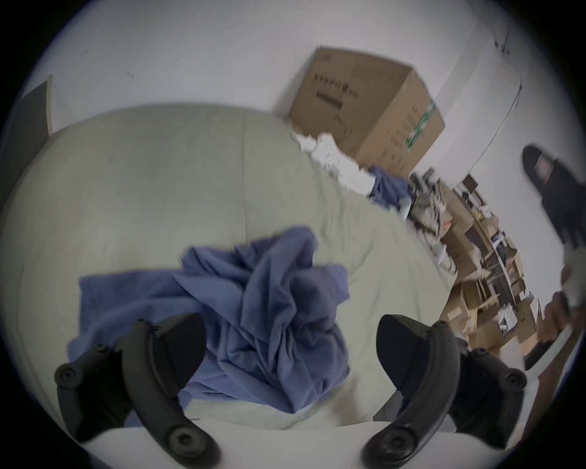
<question>Give me the range from the camera to the point at (x=241, y=179). I need it in m. Format: JSON</question>
<answer>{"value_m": 0.350}</answer>
<question>Would you say the point at (x=396, y=227) lies more than 1 m from where the camera is? Format: JSON</question>
<answer>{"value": false}</answer>
<question>The point at (x=394, y=110) further away than the point at (x=424, y=301)? Format: JSON</question>
<answer>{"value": true}</answer>
<question>Which is nearer in depth, the point at (x=235, y=151) or the point at (x=214, y=228)? Format: JSON</question>
<answer>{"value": "point at (x=214, y=228)"}</answer>
<question>Need depth of the point at (x=287, y=171) from the camera. I need it in m. Format: JSON</question>
<answer>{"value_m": 0.446}</answer>
